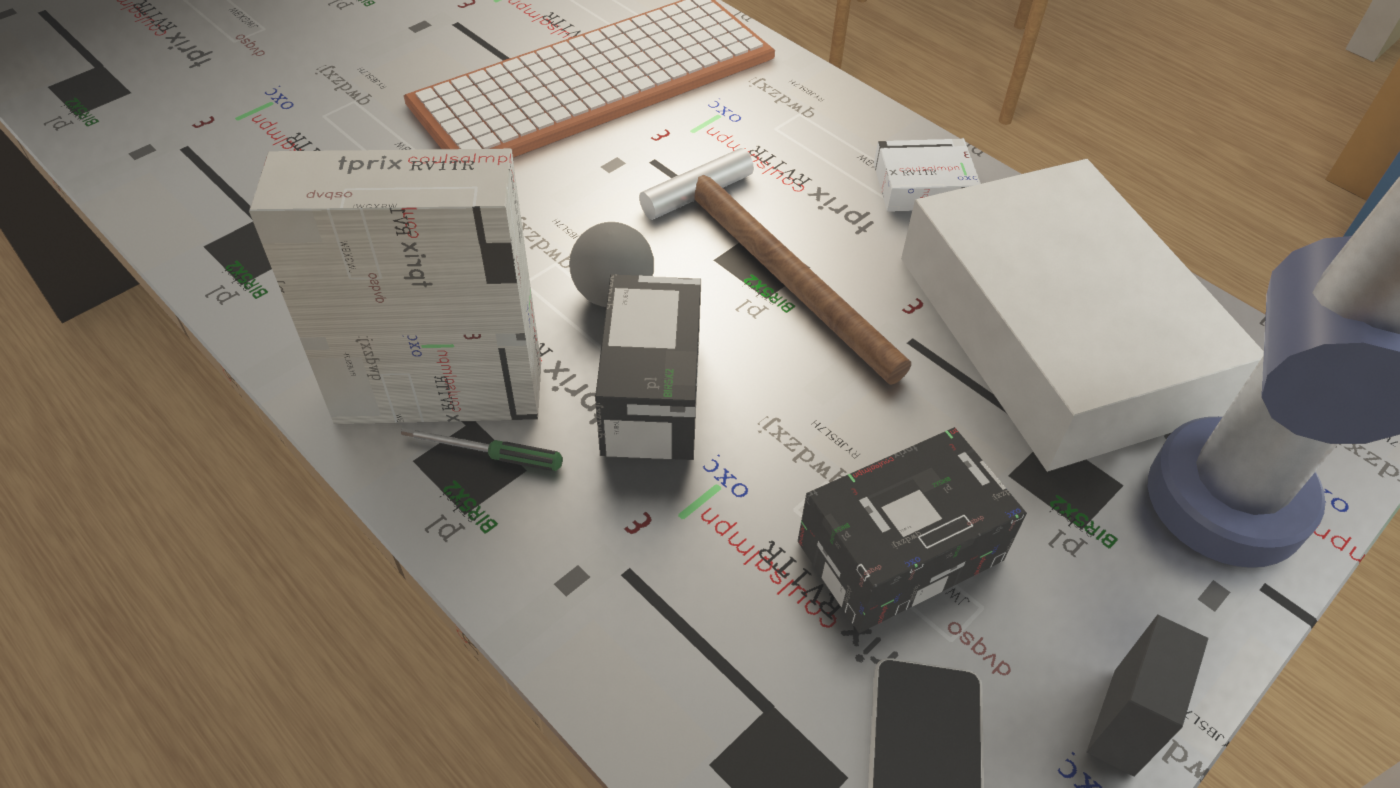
Can you tell if the surface at 572,107 is more than 30 inches away from the camera? True or false? True
If you stretched a string from the hammer at pixel 773,255 straight to the keyboard at pixel 588,78, how long would it be? I get 12.1 inches.
Quick sanity check: the box at pixel 405,281 more than 18 inches out from the camera? True or false? True
distance from camera to the hammer at pixel 773,255? 35.7 inches.
I want to know how far the keyboard at pixel 588,78 is from the camera. Approximately 42.0 inches.
